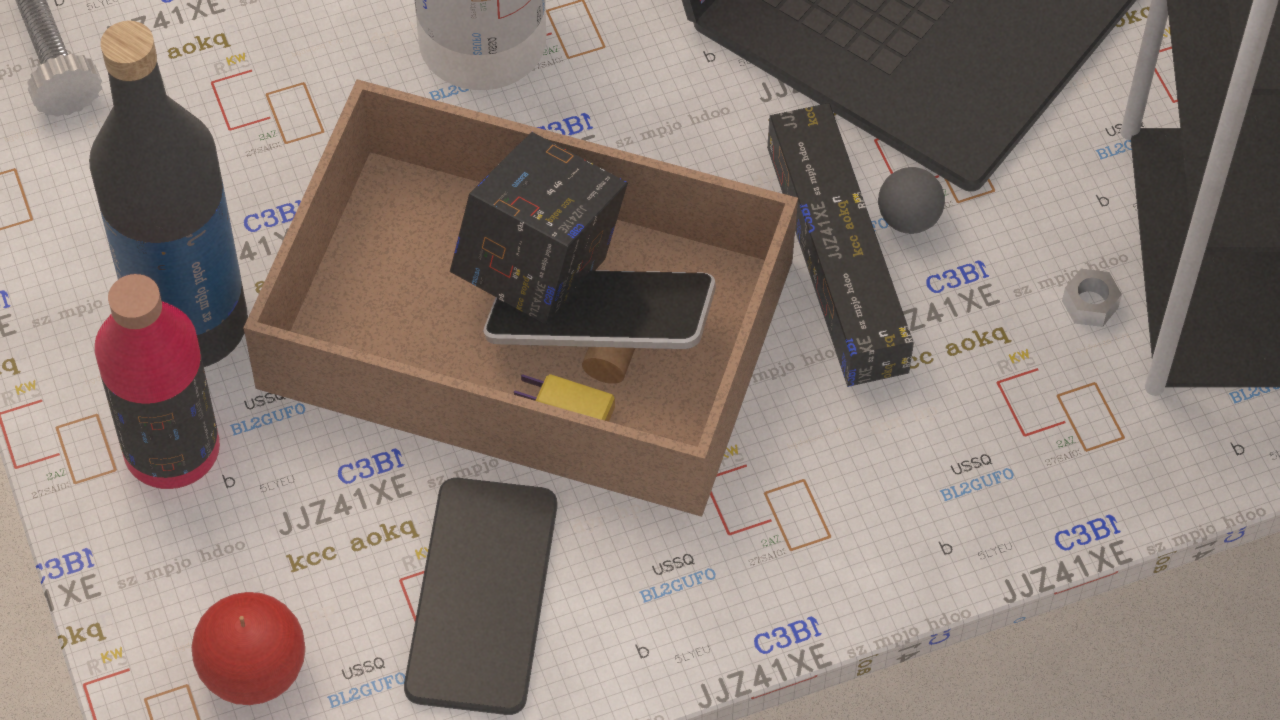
Q: Distance from the box seen at (537, 226) to the phone seen at (481, 596), in meters? Leave out the unit.
A: 0.23
Q: Distance from the spot at pixel (899, 24) to the bolt seen at (57, 68), in meters? Leave out the unit.
A: 0.57
Q: Distance from the spot at pixel (11, 144) to the spot at pixel (1270, 678), in meters? Leave out the unit.
A: 1.32
